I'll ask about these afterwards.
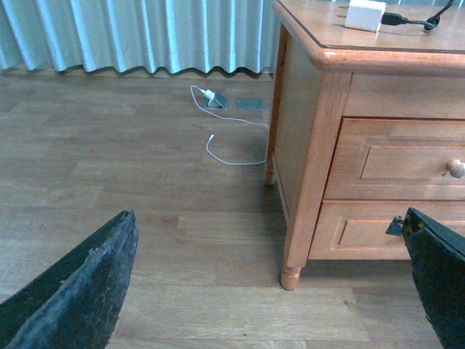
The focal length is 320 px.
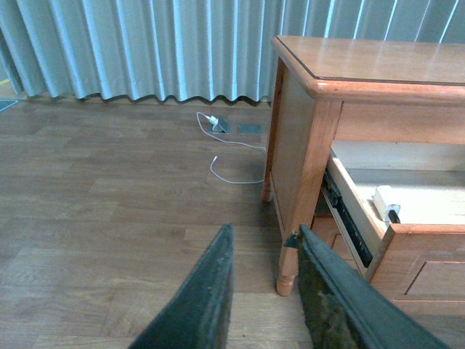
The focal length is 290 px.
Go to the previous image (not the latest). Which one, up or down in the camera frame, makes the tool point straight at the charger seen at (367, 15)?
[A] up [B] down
A
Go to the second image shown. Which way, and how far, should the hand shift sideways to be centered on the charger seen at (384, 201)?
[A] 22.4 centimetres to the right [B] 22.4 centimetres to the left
A
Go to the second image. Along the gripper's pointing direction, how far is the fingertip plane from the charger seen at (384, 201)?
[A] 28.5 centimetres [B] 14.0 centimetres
A
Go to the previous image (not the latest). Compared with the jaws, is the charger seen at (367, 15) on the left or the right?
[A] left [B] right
B
